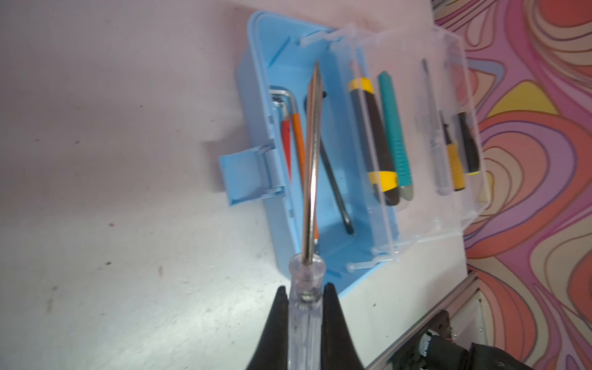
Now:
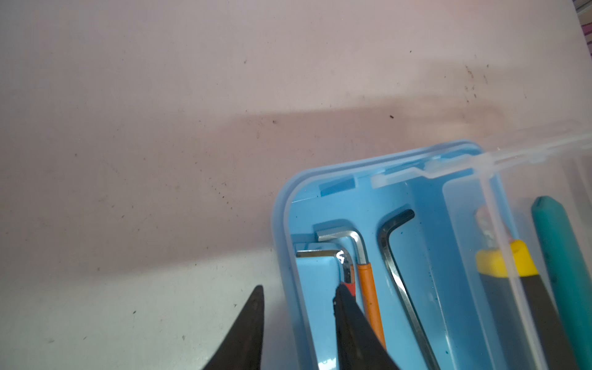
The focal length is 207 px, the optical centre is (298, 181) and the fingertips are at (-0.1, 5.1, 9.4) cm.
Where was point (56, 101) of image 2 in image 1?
out of view
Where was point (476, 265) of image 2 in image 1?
[348, 88]
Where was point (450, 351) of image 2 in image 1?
[343, 177]
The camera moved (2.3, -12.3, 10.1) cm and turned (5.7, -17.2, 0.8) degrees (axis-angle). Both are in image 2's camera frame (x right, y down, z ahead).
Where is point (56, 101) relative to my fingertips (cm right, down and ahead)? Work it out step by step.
In image 1: out of view, so can't triangulate
Depth by eye ~ 14.0 cm
Right of the camera ~ -16.4 cm
Down from the camera ~ -5.1 cm
From the fingertips = (right, down, depth) - fingertips = (-16.4, -5.1, 14.0) - (-0.1, 5.1, 9.4) = (-16.3, -10.2, 4.6) cm
Would the fingertips close on that exact spot? no
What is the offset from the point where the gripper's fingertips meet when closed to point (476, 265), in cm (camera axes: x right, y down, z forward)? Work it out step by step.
In image 1: (348, 88)
Lens distortion: small, but non-square pixels can throw off triangulation
Depth by eye ~ 11.7 cm
Right of the camera ~ 10.1 cm
Down from the camera ~ 4.4 cm
From the fingertips = (right, down, depth) - fingertips = (10.1, 4.4, 11.7) - (-0.1, 5.1, 9.4) = (10.2, -0.7, 2.3) cm
Would the fingertips close on that exact spot? no
